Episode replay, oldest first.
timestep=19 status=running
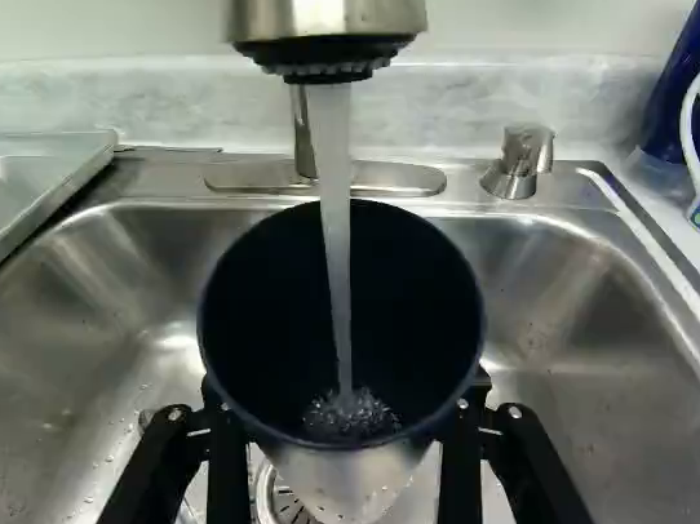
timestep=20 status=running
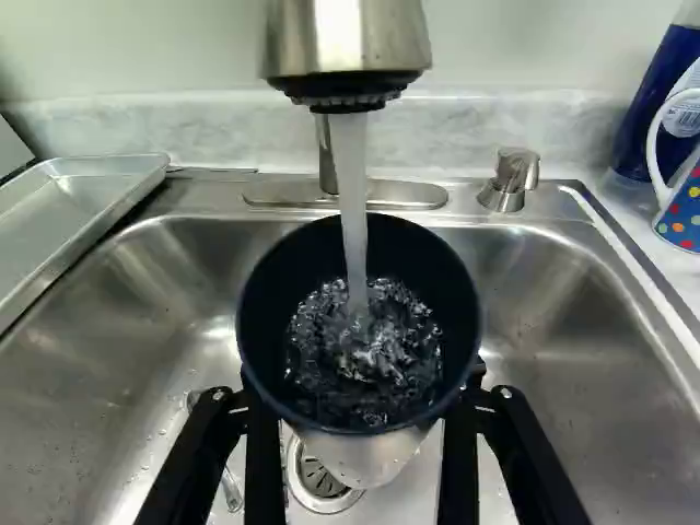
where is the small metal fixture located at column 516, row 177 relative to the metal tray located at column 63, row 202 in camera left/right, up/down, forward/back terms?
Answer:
592 mm to the right; 2 mm up; 82 mm back
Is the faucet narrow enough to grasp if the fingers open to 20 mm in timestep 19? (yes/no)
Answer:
no
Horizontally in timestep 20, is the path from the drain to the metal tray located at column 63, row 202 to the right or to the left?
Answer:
left
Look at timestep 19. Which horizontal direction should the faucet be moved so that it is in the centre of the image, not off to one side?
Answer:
left
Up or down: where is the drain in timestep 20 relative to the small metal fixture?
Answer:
down
